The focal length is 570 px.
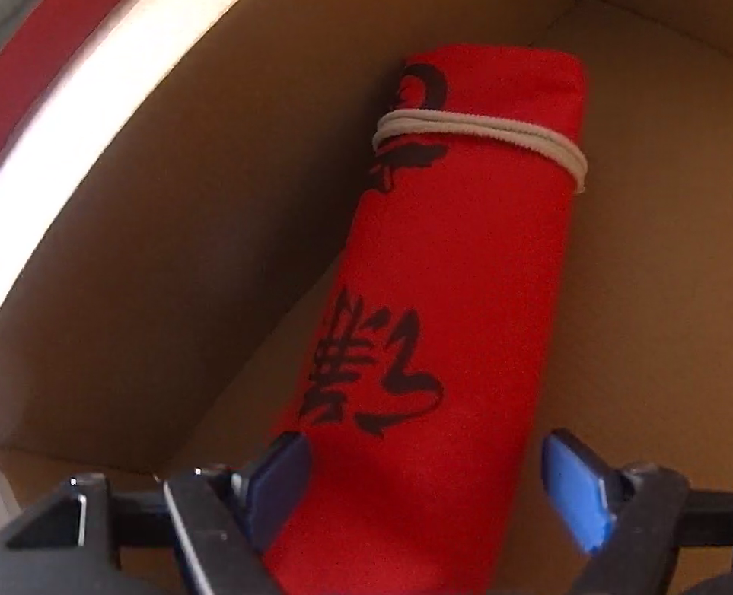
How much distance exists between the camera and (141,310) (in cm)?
19.7

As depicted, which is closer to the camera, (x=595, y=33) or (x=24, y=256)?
(x=24, y=256)

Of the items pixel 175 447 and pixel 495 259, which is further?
pixel 175 447

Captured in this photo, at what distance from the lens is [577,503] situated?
3.98 inches

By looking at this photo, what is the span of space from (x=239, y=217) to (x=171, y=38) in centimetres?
7.1

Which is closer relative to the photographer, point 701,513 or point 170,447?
point 701,513

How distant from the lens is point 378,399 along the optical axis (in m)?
0.159

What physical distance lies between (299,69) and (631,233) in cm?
13.7

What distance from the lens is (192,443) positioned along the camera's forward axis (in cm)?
24.9

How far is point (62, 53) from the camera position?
299mm

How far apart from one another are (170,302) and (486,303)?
0.384ft

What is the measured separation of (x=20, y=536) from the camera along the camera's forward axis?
0.067 meters

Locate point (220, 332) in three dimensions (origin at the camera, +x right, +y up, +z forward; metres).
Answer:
(-0.061, -0.014, 0.231)

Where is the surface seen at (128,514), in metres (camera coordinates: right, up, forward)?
(-0.041, -0.036, 0.085)

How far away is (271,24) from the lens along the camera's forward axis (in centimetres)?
16.8

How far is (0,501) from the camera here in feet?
0.494

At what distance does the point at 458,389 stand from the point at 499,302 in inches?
1.11

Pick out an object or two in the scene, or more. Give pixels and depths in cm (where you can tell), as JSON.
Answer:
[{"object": "pale rubber band", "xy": [479, 125]}, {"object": "red shopping bag", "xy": [457, 258], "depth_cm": 16.4}]
